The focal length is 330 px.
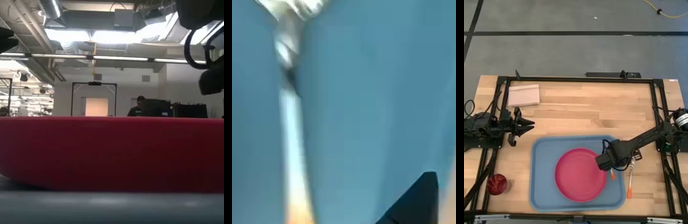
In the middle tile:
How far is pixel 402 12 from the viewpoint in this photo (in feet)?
0.374

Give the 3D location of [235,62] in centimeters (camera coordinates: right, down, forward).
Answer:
(-3.5, -1.6, 12.3)

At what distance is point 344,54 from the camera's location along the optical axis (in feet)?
0.397

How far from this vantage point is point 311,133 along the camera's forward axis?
132 millimetres

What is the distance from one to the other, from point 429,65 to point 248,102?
0.066 m

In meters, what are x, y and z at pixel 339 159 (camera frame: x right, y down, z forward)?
(-0.001, 0.019, 0.137)

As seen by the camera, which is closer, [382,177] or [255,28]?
[255,28]

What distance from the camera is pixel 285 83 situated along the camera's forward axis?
0.125 meters

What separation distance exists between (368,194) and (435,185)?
0.060m

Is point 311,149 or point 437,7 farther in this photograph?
point 311,149

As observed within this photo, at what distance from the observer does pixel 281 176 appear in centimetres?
13.9

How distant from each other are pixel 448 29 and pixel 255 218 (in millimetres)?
107

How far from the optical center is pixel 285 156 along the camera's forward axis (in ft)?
0.444

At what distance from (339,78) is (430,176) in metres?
0.051

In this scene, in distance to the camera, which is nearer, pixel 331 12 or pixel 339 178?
pixel 331 12

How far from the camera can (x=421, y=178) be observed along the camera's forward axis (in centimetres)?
9.2

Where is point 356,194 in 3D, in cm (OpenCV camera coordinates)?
(0.6, 3.6, 14.3)

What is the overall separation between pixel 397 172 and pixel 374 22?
0.205ft

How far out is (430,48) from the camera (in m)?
0.118

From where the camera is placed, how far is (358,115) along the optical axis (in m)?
0.130

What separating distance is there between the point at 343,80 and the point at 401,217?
6.7cm
